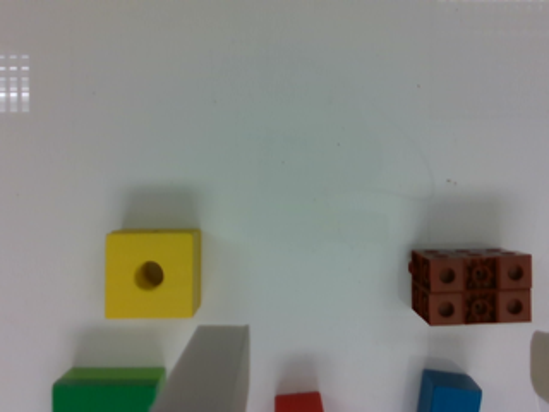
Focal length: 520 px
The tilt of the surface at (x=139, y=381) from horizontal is 89°.
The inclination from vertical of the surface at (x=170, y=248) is 89°.
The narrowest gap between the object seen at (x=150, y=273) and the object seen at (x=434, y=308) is 12.7cm.
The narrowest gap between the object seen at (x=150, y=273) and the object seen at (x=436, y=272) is 12.7cm.
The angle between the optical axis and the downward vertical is 2°.
